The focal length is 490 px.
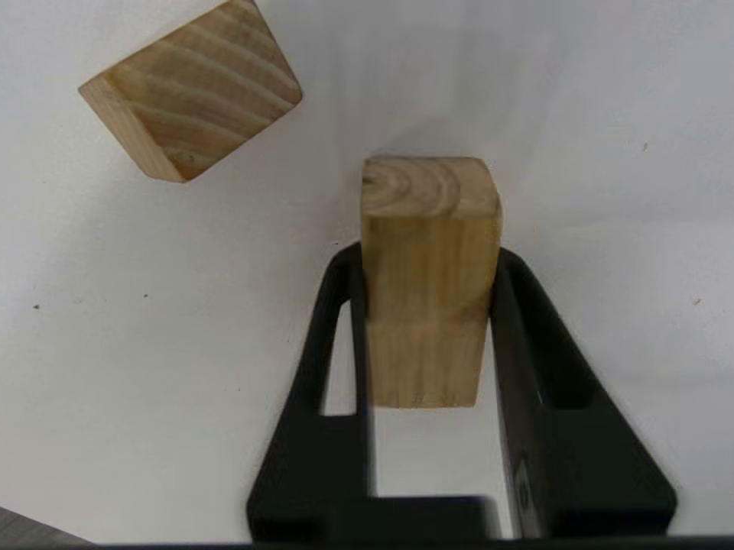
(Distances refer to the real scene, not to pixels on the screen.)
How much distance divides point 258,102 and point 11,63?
61 mm

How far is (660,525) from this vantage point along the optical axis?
62mm

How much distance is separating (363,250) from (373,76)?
43mm

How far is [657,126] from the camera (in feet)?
0.380

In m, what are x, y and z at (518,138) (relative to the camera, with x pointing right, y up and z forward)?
(0.038, 0.034, 0.121)

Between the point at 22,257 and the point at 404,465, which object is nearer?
the point at 22,257

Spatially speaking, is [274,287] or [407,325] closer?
[407,325]

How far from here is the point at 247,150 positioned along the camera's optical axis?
0.130 metres

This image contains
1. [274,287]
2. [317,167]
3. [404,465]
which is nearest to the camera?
[317,167]

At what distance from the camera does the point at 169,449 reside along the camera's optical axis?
0.212m

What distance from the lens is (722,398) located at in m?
0.168

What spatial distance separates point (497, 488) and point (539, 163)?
0.150m

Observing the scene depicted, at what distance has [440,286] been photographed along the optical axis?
106 millimetres

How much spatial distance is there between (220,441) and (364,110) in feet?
0.493

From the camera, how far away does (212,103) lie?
112mm

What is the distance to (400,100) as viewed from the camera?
11.9 cm

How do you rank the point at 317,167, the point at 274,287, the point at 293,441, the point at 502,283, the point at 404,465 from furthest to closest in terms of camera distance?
1. the point at 404,465
2. the point at 274,287
3. the point at 317,167
4. the point at 502,283
5. the point at 293,441

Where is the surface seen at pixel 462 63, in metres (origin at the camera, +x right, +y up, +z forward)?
(0.022, 0.049, 0.112)

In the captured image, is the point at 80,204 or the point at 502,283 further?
the point at 80,204

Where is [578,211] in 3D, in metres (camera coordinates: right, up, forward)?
(0.058, 0.017, 0.131)

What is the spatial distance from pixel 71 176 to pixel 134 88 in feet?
0.158

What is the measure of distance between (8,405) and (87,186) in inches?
4.67

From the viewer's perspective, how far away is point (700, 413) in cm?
17.3
